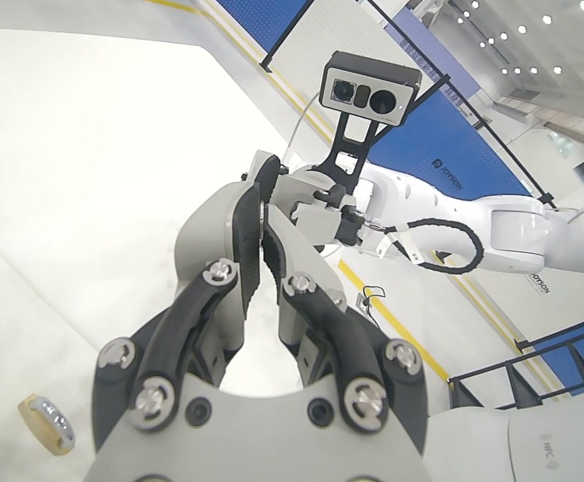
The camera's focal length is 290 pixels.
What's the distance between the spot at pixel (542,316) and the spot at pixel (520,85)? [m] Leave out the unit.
4.48
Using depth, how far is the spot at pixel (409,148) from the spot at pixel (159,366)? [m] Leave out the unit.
3.30
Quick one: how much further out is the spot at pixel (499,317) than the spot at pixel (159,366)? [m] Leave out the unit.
3.78
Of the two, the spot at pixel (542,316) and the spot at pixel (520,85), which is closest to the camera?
spot at pixel (542,316)
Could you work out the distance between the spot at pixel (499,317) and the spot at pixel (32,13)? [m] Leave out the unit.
5.14
